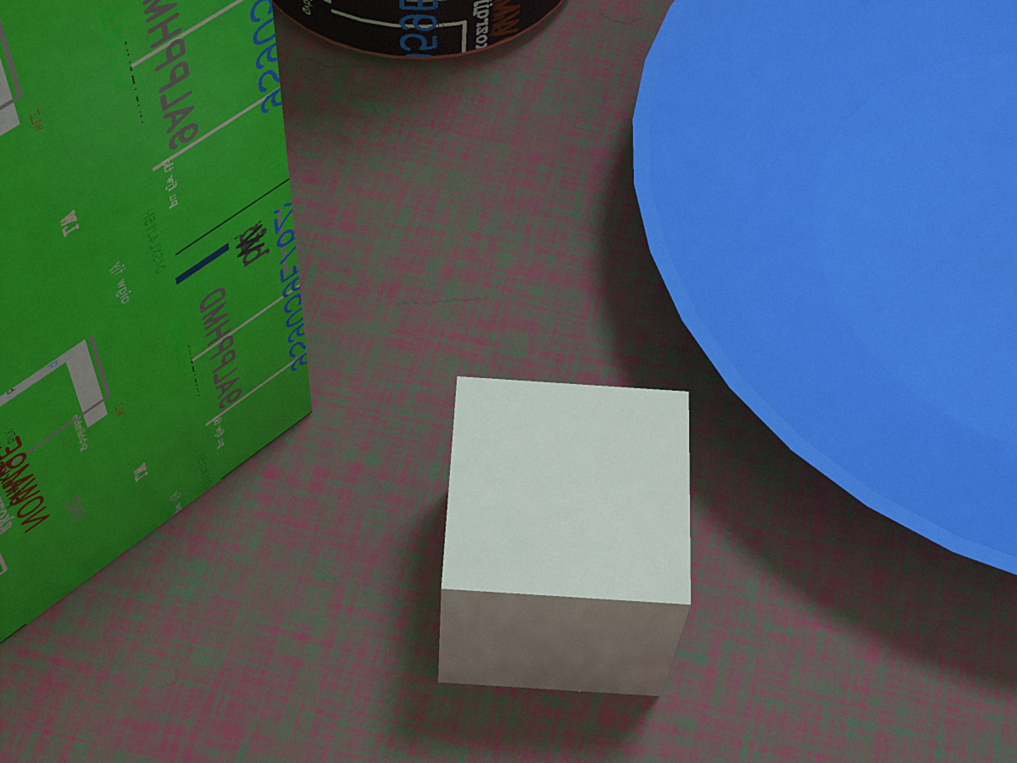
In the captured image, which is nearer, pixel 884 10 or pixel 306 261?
pixel 306 261

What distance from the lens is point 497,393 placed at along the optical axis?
0.266 m

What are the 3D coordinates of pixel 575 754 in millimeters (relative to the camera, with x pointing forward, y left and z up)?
(274, -11, -60)

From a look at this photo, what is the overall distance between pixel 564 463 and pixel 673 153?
7.9cm

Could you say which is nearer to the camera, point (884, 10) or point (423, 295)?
point (423, 295)

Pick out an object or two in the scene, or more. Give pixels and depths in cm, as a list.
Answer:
- cube [565, 537]: 25.4 cm

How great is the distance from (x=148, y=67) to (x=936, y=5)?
0.663 ft

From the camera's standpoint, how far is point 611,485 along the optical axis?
25.9 centimetres

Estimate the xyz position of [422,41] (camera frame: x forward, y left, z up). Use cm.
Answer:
(34.1, 1.7, 6.9)

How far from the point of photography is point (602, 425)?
10.41 inches

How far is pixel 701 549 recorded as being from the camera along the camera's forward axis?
29.5 centimetres

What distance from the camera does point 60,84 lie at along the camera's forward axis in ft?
0.652

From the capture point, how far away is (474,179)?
0.335 meters

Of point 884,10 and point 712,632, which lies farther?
point 884,10

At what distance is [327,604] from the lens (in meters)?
0.286

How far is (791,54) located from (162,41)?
6.65 inches

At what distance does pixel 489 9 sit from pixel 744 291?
0.081 metres

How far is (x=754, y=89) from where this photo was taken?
33.4 cm
